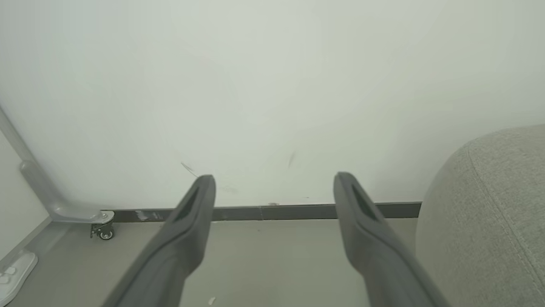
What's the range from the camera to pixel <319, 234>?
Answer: Estimated at 0.716 metres.
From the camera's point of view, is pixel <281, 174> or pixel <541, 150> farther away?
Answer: Pixel <281, 174> sits farther back.
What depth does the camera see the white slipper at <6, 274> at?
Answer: Somewhere near 0.695 metres.
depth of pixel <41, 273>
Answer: Depth: 0.751 metres.
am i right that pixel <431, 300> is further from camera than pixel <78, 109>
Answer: no
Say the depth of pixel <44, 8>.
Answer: Estimated at 0.575 metres.
